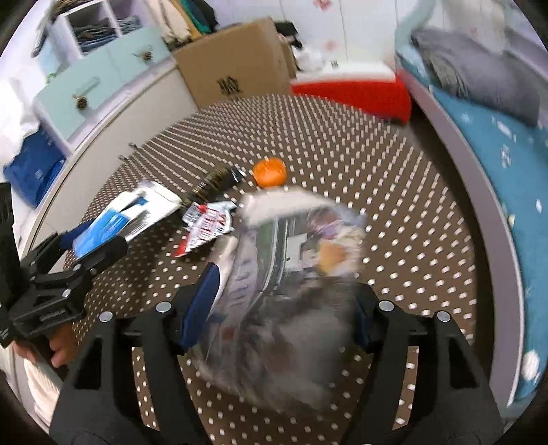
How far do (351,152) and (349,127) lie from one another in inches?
1.74

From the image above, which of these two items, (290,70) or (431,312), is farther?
(290,70)

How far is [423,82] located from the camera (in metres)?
0.79

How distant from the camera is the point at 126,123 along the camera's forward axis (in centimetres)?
58.4

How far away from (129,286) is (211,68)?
952 millimetres

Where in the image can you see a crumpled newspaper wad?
(284,274)

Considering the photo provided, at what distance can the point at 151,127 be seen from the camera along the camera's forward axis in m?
0.71

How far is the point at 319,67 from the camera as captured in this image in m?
1.11

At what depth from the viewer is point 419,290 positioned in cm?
10.8

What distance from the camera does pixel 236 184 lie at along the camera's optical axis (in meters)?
0.20

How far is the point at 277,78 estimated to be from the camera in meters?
0.80

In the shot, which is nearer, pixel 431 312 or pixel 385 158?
pixel 431 312

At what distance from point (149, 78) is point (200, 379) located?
1.11m

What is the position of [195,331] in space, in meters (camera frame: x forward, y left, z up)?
(0.070, 0.032, -0.048)

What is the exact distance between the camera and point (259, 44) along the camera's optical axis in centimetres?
66.6

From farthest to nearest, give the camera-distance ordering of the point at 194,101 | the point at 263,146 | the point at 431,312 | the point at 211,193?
the point at 194,101 → the point at 263,146 → the point at 211,193 → the point at 431,312

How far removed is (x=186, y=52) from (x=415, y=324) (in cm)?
109.3

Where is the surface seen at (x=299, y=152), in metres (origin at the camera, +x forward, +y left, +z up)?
(0.210, -0.025, 0.060)
